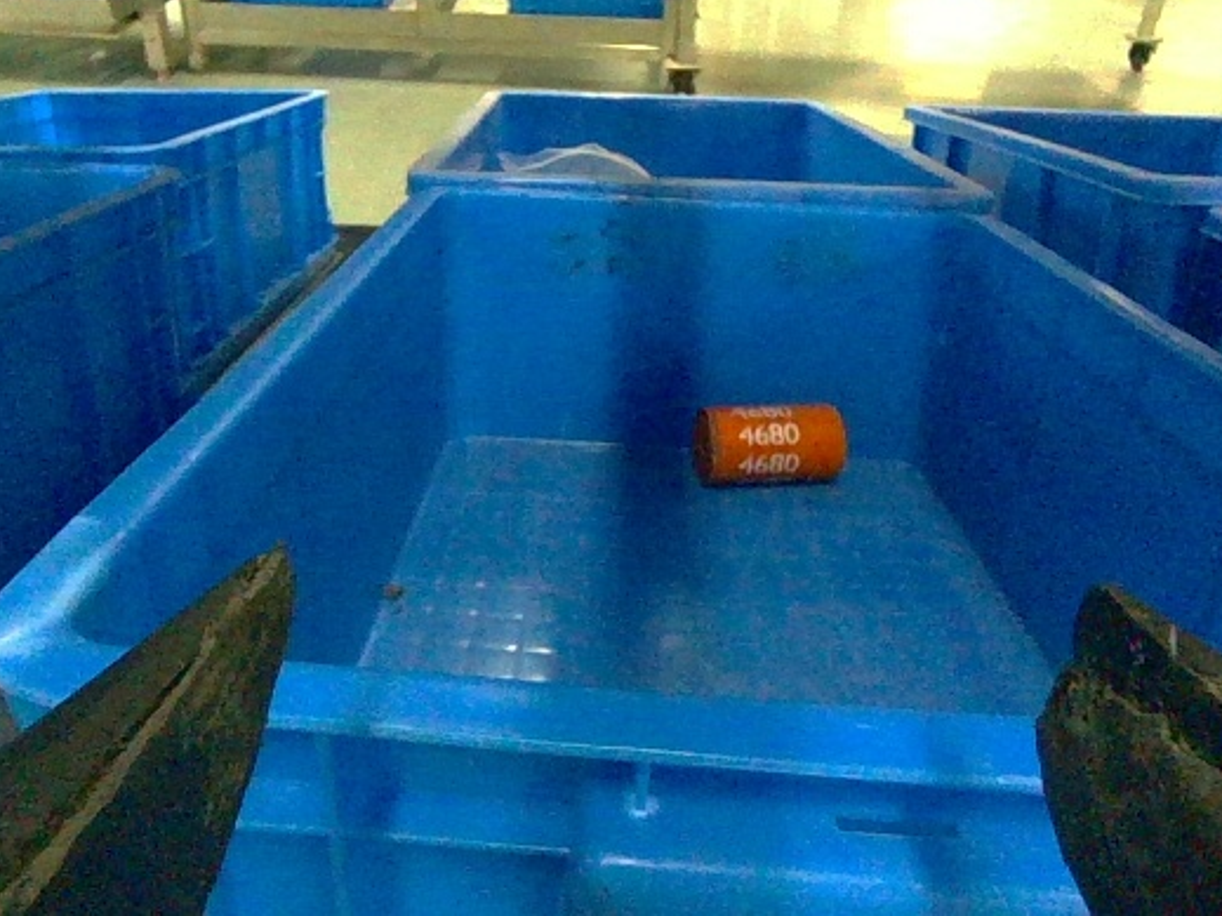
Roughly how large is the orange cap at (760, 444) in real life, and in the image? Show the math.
Physical size ≈ 8.6 cm
Edges: (695, 447), (845, 442)
Apparent size = √((845 − 695)² + (447 − 442)²) = 150 px
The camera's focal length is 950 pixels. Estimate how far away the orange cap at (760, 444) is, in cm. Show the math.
Depth = focal length × physical size ÷ apparent size = 950 × 8.6 ÷ 150 = 54.5 cm
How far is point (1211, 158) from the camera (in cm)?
96.1
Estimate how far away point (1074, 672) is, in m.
0.10
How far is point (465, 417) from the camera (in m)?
0.58
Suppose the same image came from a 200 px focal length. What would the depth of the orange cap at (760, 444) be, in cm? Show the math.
Depth = focal length × physical size ÷ apparent size = 200 × 8.6 ÷ 150 = 11.5 cm
